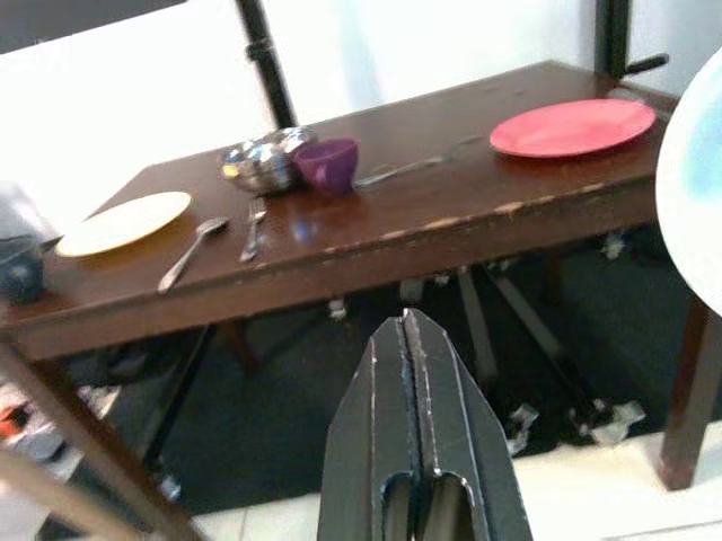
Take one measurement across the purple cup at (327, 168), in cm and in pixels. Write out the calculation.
True size ≈ 8.3 cm
Edge pixels: (300, 173), (357, 164)
Size in the image = sqrt((357 - 300)^2 + (173 - 164)^2) = 58 px
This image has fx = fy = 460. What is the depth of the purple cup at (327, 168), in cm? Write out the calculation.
Distance from the camera = focal length * true size / size in the image = 460 * 8.3 / 58 = 65.8 cm
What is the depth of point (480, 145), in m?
0.667
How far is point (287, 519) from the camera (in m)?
0.894
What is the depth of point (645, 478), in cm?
83.7
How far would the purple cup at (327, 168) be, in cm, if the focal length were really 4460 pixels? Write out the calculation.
Distance from the camera = focal length * true size / size in the image = 4460 * 8.3 / 58 = 638.2 cm
